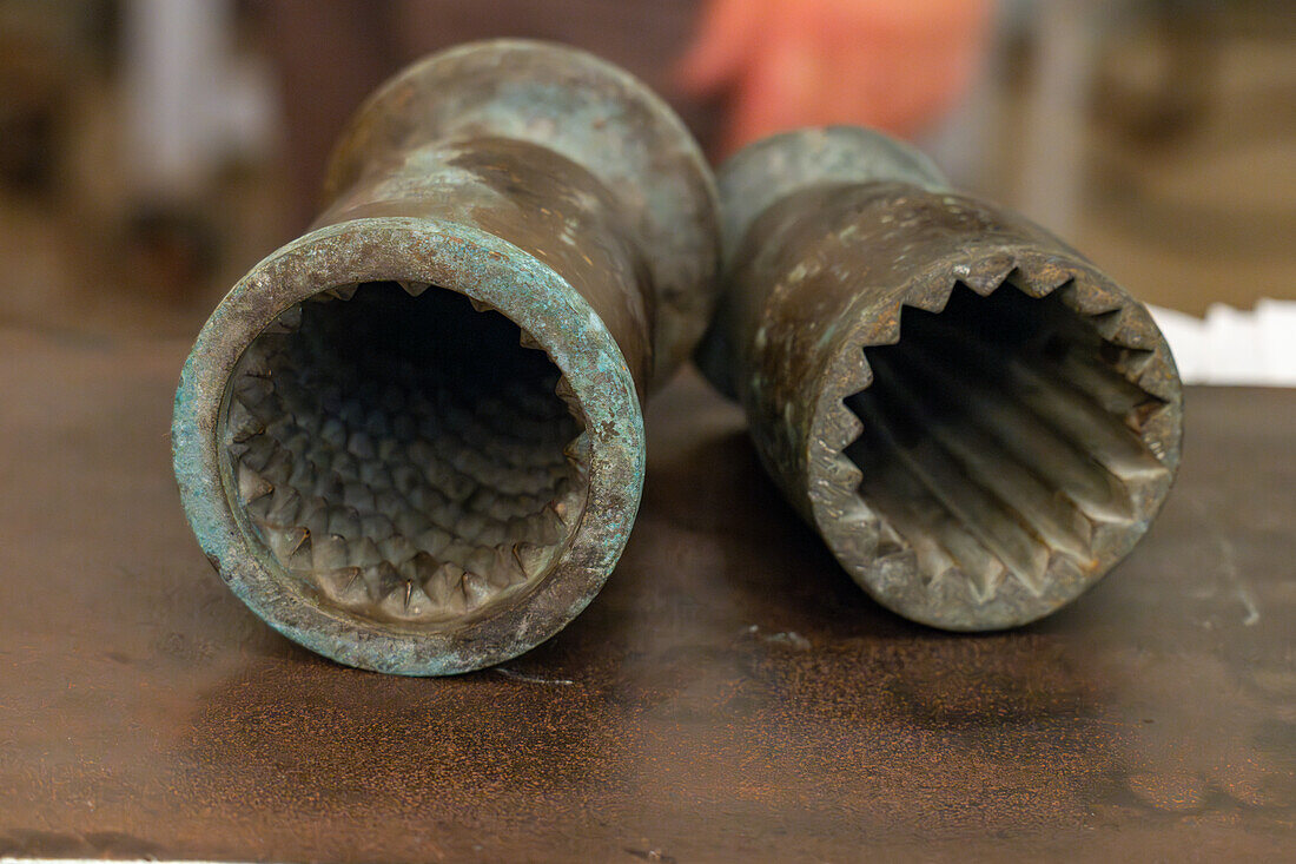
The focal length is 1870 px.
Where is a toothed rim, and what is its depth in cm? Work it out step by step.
Location: (480, 284)
Edge pixels: (211, 320), (620, 553)
Apparent size = sqrt((620 - 211)**2 + (553 - 320)**2) = 471 px
Physical size ~ 11.1 cm
Distance from the camera = focal length * physical size / apparent size = 1870 * 11.1 / 471 = 44.1 cm
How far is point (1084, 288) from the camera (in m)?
0.468
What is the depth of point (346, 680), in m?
0.463
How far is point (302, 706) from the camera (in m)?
0.454
